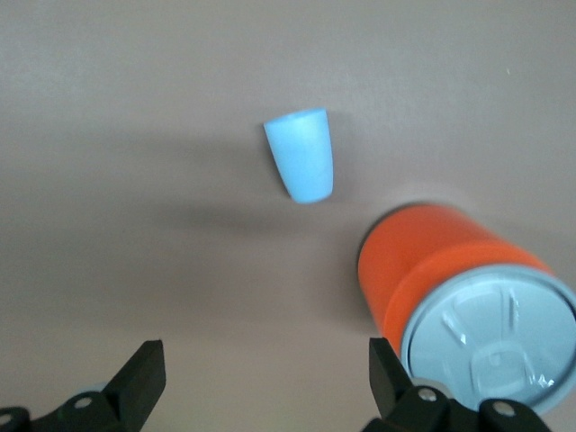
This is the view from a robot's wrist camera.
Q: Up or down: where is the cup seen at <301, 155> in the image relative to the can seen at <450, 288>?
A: up
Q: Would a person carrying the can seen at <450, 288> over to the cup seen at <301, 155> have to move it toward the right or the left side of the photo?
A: left
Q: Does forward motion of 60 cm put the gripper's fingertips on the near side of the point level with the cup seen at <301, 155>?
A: no
